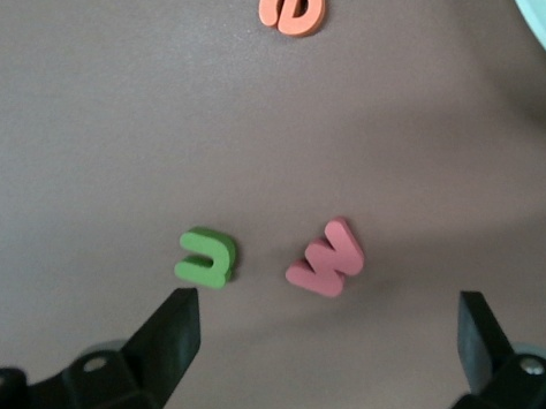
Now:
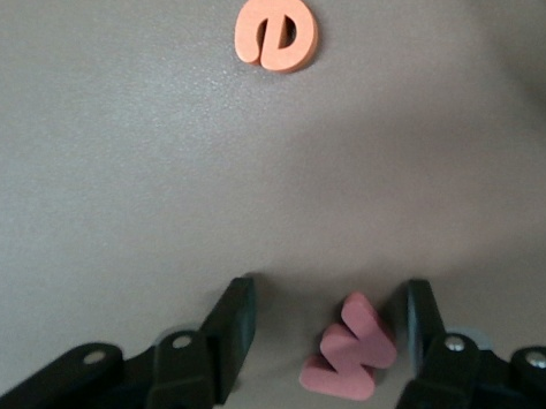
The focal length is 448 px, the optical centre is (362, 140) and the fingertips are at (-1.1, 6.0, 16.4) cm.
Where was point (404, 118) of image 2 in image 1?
[387, 83]
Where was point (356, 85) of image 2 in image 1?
[351, 53]
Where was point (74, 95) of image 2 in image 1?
[128, 36]
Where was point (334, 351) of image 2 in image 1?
[315, 258]
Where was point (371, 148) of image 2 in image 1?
[358, 104]
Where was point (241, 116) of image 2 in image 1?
[258, 68]
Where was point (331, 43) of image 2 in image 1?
[334, 17]
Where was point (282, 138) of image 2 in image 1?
[289, 88]
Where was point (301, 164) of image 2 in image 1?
[302, 110]
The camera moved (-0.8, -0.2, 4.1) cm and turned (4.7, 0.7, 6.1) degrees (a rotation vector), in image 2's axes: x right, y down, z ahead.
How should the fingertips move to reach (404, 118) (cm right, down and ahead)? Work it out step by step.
In image 1: (387, 83)
Lens distortion: small
Without the rotation = (387, 83) rotated by (-4.7, -0.7, -6.1) degrees = (377, 118)
Disparity in x = 377 - 404 = -27 px
Pixels from centre = 377 - 362 = 15 px
Depth = (focal length * move right - pixels from centre * move ahead) / disparity = (448 * (-0.8) - 15 * 4.1) / (-27) = (-358.4 - 61.5) / (-27) = -419.9 / (-27) = 15.6 cm
Right of the camera = (x - centre x) * depth / focal length = (404 - 362) * 15.6 / 448 = 1.5 cm
Down from the camera = (y - centre y) * depth / focal length = (118 - 140) * 15.6 / 448 = -0.8 cm
Offset = (right, down, depth) - fingertips = (1.5, -0.8, 15.6) - (-1.1, 6.0, 16.4) = (2.6, -6.8, -0.8) cm
Would closing now pinch that exact spot? no
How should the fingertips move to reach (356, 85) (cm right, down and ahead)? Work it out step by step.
In image 1: (351, 53)
Lens distortion: small
Without the rotation = (351, 53) rotated by (-4.7, -0.7, -6.1) degrees = (339, 92)
Disparity in x = 339 - 356 = -17 px
Pixels from centre = 339 - 362 = -23 px
Depth = (focal length * move right - pixels from centre * move ahead) / disparity = (448 * (-0.8) - (-23) * 4.1) / (-17) = (-358.4 - (-94.3)) / (-17) = -264.1 / (-17) = 15.5 cm
Right of the camera = (x - centre x) * depth / focal length = (356 - 362) * 15.5 / 448 = -0.2 cm
Down from the camera = (y - centre y) * depth / focal length = (85 - 140) * 15.5 / 448 = -1.9 cm
Offset = (right, down, depth) - fingertips = (-0.2, -1.9, 15.5) - (-1.1, 6.0, 16.4) = (0.9, -7.9, -0.9) cm
Would closing now pinch that exact spot? no
